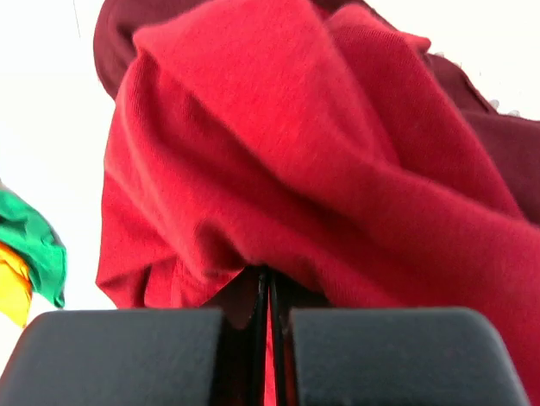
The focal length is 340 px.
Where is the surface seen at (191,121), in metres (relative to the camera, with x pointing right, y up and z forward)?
(-0.025, 0.026, 0.107)

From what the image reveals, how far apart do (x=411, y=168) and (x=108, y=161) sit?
0.403 ft

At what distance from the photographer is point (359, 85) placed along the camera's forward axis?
0.337 feet

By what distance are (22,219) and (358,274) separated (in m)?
0.406

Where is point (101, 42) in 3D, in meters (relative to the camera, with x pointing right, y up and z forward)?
(-0.084, 0.080, 0.169)

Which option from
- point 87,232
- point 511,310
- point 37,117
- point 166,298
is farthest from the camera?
point 37,117

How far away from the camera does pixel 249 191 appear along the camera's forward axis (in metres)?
0.100

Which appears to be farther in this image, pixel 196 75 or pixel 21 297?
pixel 21 297

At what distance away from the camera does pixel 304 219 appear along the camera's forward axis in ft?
0.317

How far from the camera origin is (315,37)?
0.316 ft

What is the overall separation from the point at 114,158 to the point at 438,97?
0.407 feet

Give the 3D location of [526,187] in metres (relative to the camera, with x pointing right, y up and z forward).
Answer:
(0.115, 0.007, 0.149)

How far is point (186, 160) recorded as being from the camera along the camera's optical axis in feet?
0.347

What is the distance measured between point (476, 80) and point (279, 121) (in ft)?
0.548

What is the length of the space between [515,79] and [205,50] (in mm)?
182

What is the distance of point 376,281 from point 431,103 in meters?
0.057

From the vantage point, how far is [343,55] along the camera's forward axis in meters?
0.105

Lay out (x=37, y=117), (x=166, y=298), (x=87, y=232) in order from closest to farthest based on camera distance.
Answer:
1. (x=166, y=298)
2. (x=87, y=232)
3. (x=37, y=117)

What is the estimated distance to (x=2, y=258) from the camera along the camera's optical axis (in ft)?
1.260

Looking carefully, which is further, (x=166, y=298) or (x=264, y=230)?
(x=166, y=298)

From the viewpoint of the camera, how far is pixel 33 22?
1.187 feet

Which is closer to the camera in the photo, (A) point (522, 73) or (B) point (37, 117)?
(A) point (522, 73)

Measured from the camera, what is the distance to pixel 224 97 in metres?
0.098
